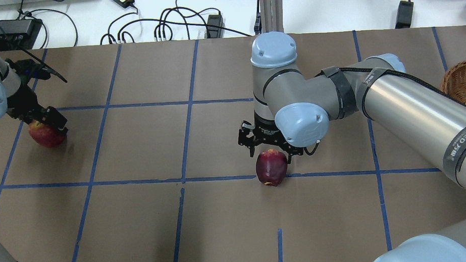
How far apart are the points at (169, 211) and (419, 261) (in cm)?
71.7
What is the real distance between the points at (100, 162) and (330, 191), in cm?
60.8
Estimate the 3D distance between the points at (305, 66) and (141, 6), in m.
0.697
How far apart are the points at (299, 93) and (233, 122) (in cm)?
43.8
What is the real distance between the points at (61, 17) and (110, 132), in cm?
65.3
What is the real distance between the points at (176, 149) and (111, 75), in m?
0.336
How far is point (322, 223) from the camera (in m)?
0.829
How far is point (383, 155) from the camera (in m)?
0.899
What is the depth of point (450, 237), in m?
0.250
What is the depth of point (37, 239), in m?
0.850
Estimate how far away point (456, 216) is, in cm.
82.1
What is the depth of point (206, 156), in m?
0.918
